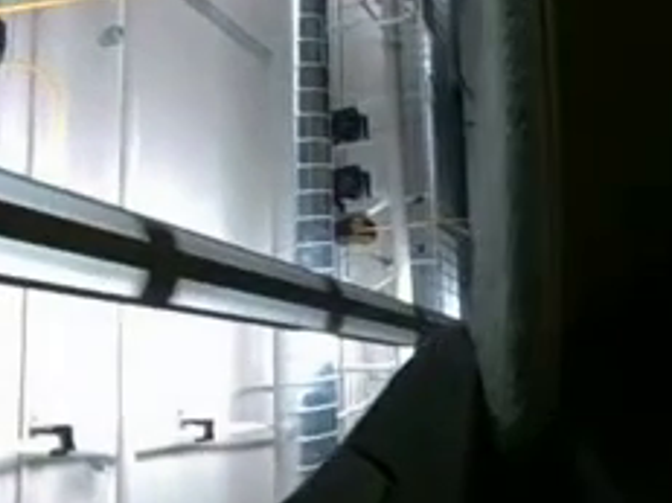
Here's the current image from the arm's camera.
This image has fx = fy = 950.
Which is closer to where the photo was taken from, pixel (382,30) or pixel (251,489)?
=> pixel (251,489)
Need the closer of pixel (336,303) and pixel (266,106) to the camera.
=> pixel (336,303)
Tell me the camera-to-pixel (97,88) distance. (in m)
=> 3.46
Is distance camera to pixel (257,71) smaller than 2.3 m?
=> no
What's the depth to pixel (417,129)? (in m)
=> 5.31
